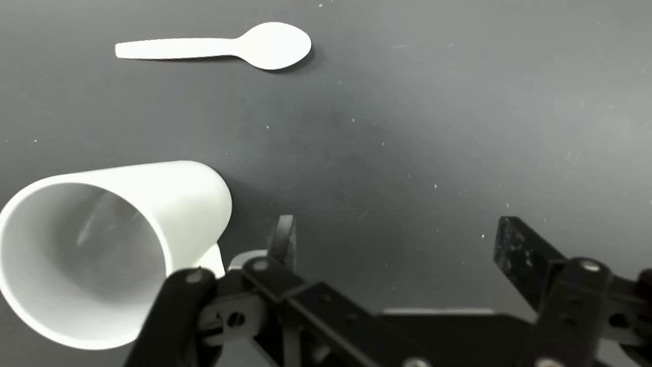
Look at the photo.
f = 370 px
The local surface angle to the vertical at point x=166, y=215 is 3 deg.
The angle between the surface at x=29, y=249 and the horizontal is 86 deg.
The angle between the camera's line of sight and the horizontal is 79 deg.
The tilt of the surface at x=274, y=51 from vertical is 89 deg.
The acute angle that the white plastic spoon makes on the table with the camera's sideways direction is 0 deg.
